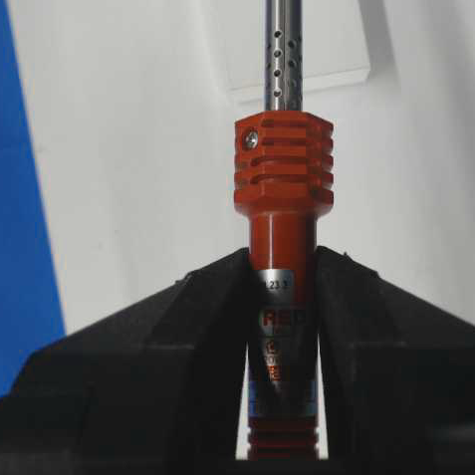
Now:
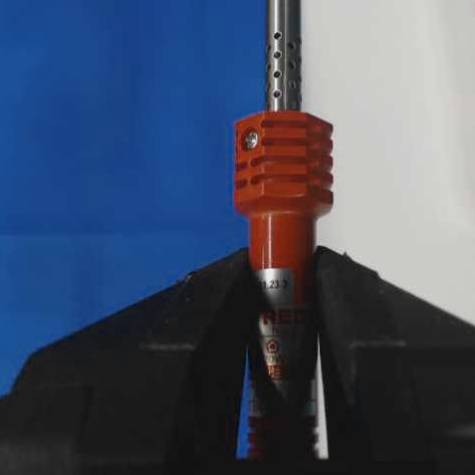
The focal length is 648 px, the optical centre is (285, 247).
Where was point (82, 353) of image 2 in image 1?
on the gripper
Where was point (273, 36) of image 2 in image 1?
moved
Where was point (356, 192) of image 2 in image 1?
[83, 87]
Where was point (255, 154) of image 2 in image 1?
moved
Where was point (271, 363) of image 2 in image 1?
moved
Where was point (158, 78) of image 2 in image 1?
out of view
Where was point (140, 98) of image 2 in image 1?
out of view
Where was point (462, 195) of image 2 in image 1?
[208, 70]
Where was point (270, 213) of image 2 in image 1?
moved
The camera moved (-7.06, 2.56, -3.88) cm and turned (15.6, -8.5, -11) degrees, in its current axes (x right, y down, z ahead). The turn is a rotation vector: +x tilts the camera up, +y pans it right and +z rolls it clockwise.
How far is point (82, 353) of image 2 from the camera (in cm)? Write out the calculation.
Match in image 1: it moves with the camera, so can't triangulate
Depth ≈ 8.2 cm
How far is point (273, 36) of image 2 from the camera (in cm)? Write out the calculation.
Match in image 1: it moved, so can't triangulate
Depth ≈ 15.8 cm
